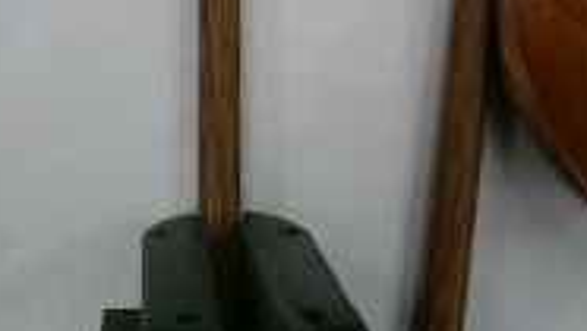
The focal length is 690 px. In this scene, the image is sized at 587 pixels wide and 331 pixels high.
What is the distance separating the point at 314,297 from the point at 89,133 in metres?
0.049

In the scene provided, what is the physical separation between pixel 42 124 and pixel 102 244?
0.070 ft

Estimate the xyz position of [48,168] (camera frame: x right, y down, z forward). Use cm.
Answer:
(-3.9, 0.0, 10.5)

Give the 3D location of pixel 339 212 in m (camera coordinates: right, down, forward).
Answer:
(0.007, 0.008, 0.114)

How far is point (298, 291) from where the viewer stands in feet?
0.259

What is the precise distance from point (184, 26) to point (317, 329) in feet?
0.188

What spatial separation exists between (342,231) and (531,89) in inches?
1.34

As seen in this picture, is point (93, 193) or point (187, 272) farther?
point (93, 193)

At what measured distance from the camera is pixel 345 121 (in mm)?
114

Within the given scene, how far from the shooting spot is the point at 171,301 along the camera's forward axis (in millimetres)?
76

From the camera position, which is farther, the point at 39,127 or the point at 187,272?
the point at 39,127

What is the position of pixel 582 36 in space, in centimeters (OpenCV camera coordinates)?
(4.2, -1.9, 11.5)

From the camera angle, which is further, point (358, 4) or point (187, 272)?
point (358, 4)

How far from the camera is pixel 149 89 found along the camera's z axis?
10.8 centimetres

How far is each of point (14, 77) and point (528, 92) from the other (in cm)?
7.6

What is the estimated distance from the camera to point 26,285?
104 mm

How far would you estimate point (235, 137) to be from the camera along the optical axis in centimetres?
11.0

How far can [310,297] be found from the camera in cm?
7.8

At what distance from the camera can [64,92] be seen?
0.345 feet

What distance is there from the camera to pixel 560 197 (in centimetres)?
12.1
